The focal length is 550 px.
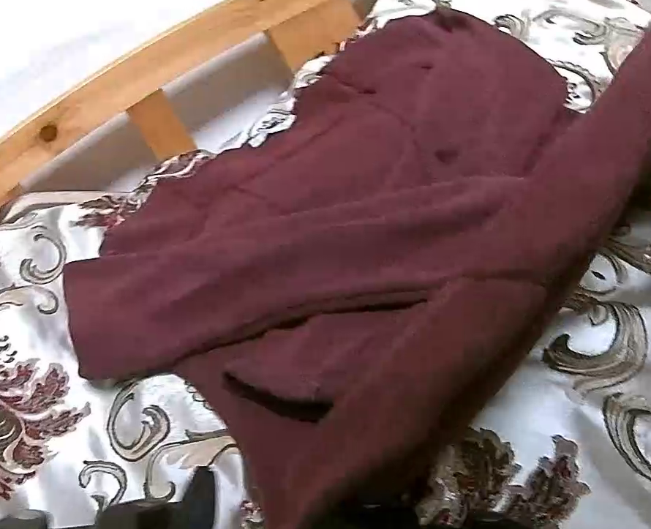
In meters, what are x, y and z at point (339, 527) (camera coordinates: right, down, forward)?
(0.003, 0.048, 0.094)

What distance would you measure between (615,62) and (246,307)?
35.7 cm

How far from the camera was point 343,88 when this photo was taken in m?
0.521

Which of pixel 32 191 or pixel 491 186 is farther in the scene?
pixel 32 191

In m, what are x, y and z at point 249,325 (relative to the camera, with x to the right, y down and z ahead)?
(-0.045, 0.036, 0.322)

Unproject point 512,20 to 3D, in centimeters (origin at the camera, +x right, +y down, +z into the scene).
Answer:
(18.3, -23.9, 47.3)

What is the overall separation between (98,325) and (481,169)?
287 millimetres

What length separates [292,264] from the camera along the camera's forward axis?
0.337 metres

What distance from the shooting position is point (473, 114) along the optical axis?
0.405 m

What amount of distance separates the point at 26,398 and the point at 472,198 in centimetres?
33.5

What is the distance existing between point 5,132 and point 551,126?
570 millimetres

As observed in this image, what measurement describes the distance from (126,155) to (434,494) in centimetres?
51.8

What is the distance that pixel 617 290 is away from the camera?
0.252 m

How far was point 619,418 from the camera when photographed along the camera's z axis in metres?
0.195

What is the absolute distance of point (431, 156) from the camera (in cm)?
39.1

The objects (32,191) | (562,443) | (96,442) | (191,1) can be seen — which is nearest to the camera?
(562,443)

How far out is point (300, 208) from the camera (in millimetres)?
400

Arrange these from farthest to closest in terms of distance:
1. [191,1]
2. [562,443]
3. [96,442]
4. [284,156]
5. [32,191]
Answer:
[191,1] → [32,191] → [284,156] → [96,442] → [562,443]

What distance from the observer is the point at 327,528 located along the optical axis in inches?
3.72

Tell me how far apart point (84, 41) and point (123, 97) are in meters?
0.112

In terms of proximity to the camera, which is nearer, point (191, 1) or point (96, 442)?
point (96, 442)

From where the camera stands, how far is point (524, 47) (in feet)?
1.433

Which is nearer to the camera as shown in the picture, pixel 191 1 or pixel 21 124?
pixel 21 124
